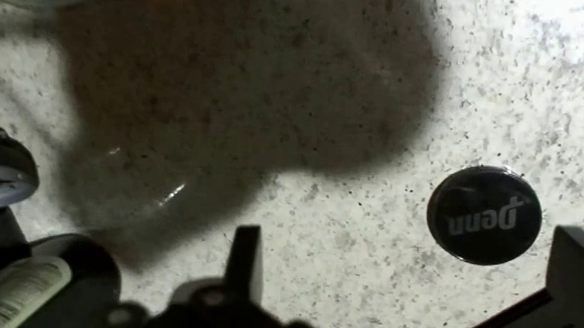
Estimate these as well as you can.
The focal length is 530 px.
viewer distance to the black lid at (484, 215): 0.382 m
depth reading for the surface at (539, 30): 0.344 m
camera range to the surface at (349, 148): 0.396 m
point-to-point distance the surface at (120, 132)–the black lid at (484, 215): 0.290 m
